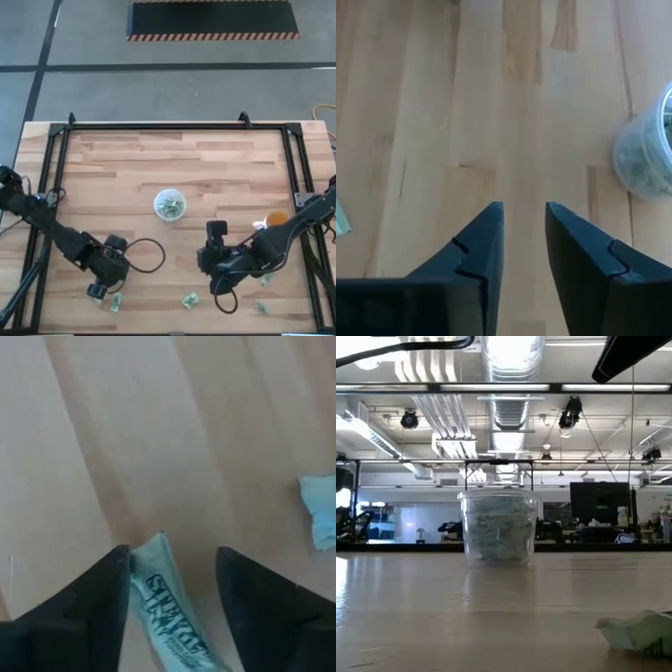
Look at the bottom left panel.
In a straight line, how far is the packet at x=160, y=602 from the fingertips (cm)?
My estimate: 1.6 centimetres.

